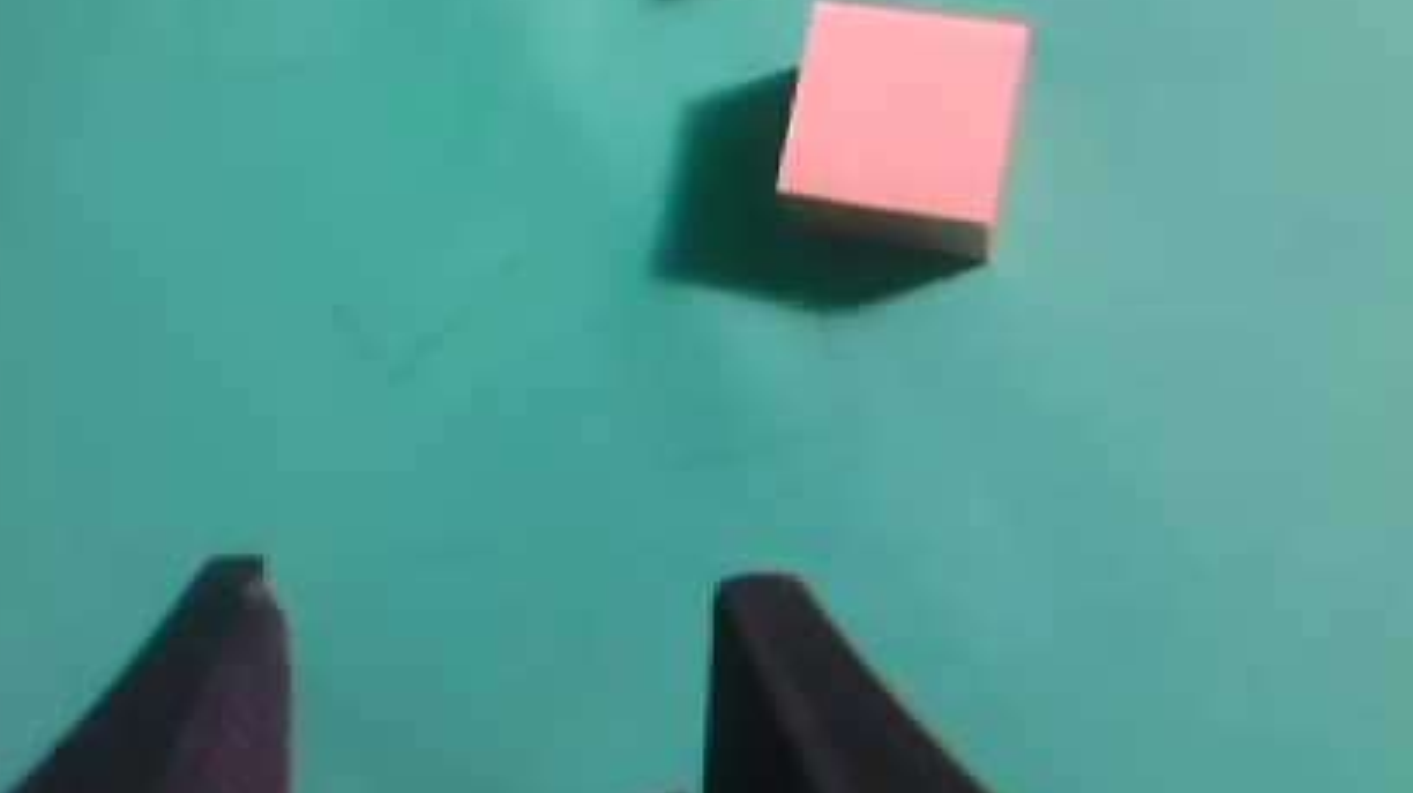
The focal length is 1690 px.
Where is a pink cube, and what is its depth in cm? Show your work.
Position in the image: (902, 112)
Edges: (796, 104), (1010, 143)
Span in pixels = sqrt((1010 - 796)^2 + (143 - 104)^2) = 218 px
Real span ≈ 3.0 cm
Distance from the camera = focal length * real span / span in pixels = 1690 * 3.0 / 218 = 23.3 cm
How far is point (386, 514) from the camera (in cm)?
27.3
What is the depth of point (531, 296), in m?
0.28
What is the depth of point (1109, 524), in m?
0.25
